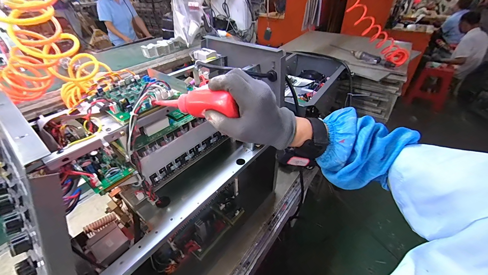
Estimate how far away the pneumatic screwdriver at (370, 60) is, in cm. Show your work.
Opposite edges: (350, 52), (395, 66)
True size across the line of sight ~ 27.8 cm
Size in the image = sqrt((395 - 350)**2 + (66 - 52)**2) = 47 px
Focal length ~ 210 px
Distance = focal length * true size / size in the image = 210 * 27.8 / 47 = 124.2 cm
